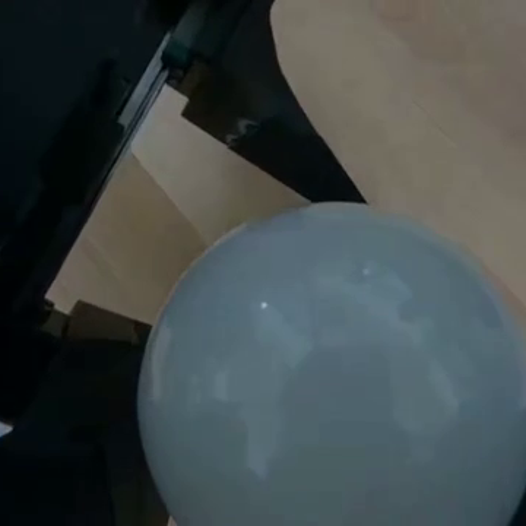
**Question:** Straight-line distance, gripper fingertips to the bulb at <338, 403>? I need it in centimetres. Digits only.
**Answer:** 4.9

